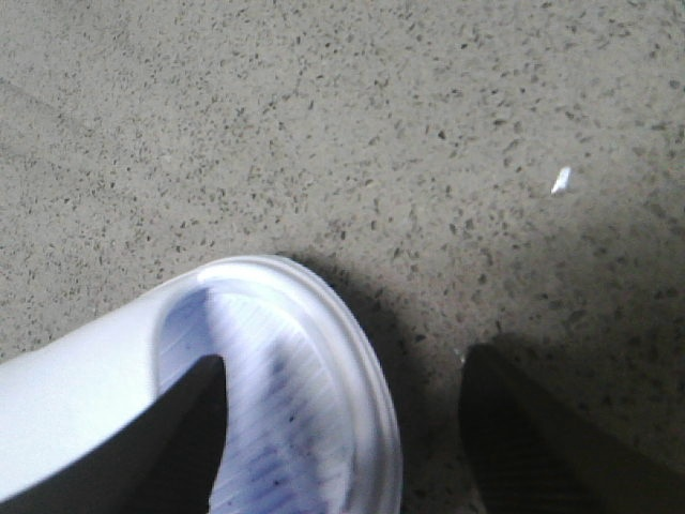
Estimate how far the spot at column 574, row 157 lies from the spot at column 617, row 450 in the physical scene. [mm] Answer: ~84 mm
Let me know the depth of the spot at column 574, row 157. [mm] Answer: ~137 mm
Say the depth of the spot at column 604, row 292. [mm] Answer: ~123 mm
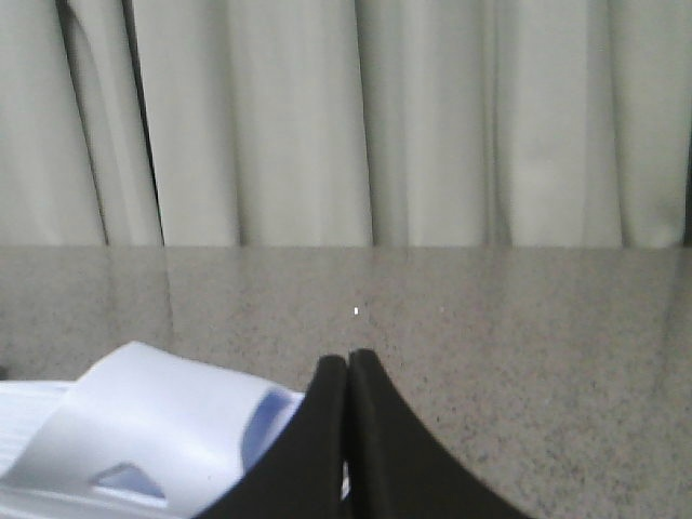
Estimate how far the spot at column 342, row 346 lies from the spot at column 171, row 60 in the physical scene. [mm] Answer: ~410 mm
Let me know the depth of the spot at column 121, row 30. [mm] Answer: ~615 mm
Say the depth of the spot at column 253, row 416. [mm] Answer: ~245 mm
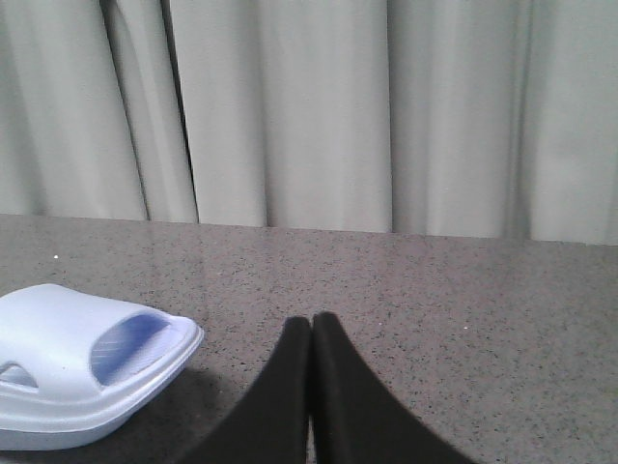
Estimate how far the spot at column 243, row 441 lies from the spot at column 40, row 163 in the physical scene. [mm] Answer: ~747 mm
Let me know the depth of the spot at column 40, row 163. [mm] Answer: ~694 mm
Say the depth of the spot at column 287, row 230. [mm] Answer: ~623 mm
